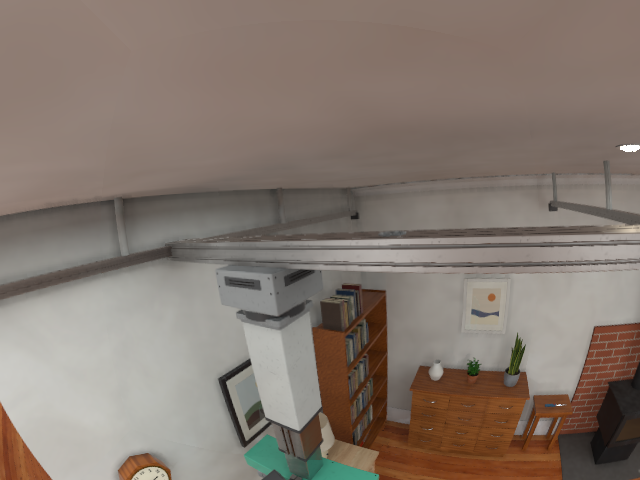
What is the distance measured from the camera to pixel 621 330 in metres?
1.35

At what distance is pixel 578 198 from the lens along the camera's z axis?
5.079ft

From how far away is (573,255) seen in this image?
1.157ft

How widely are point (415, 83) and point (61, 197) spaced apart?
84.3 centimetres

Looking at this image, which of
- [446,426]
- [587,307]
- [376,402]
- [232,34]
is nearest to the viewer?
[232,34]

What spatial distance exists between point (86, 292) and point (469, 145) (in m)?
1.26

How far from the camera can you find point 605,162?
0.70 meters

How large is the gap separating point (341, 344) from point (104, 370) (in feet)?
4.70

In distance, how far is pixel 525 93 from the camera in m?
0.24

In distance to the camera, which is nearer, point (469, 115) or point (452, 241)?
point (469, 115)

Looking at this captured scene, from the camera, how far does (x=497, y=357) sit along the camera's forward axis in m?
2.08

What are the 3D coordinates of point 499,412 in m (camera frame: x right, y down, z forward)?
(1.553, 1.492, 1.745)

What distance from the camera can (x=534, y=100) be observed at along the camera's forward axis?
25.5cm

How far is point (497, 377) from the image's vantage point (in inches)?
78.27

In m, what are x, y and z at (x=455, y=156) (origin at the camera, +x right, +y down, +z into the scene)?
(0.435, -0.268, 0.798)

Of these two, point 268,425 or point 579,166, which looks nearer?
point 579,166

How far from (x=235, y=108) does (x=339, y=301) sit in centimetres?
165.9

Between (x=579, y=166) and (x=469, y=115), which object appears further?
(x=579, y=166)

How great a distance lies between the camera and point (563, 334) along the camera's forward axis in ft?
5.64

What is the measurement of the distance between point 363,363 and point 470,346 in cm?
103.7

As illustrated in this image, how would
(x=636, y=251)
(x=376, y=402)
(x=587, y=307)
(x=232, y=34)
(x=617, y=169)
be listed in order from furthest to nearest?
(x=376, y=402) → (x=587, y=307) → (x=617, y=169) → (x=636, y=251) → (x=232, y=34)

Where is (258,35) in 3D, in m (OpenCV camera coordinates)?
(-0.040, -0.133, 0.145)

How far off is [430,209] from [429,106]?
2093 mm
